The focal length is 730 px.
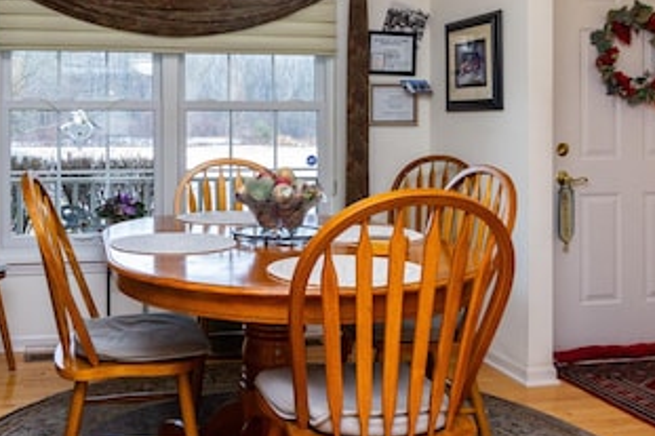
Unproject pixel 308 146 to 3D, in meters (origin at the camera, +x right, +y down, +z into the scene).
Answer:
(-0.11, -0.39, 4.02)

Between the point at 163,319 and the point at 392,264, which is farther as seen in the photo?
the point at 163,319

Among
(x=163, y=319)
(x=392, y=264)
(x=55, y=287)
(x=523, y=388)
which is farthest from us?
(x=523, y=388)

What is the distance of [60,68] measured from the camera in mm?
3498

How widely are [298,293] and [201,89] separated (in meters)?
2.43

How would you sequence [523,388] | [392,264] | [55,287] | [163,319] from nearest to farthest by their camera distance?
1. [392,264]
2. [55,287]
3. [163,319]
4. [523,388]

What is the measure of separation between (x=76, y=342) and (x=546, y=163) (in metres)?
2.20

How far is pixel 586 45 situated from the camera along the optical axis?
370 cm

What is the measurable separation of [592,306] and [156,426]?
7.36 feet

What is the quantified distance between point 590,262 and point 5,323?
2.79m

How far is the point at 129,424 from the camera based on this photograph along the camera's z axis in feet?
8.87

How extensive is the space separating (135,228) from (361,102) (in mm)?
1666

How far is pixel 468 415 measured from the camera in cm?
197

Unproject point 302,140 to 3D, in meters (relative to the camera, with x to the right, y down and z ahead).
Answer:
(-0.15, -0.43, 4.00)

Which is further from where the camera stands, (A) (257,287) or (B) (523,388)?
(B) (523,388)

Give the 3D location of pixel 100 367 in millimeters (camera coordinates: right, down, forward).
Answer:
(-616, 403, 1957)

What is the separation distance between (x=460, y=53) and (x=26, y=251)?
2407mm

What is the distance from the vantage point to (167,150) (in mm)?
3719

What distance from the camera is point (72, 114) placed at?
355 cm

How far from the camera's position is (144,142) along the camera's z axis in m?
3.70

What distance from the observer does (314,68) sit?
3.98m

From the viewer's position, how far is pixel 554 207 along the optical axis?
12.1 feet

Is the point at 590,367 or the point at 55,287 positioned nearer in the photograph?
the point at 55,287
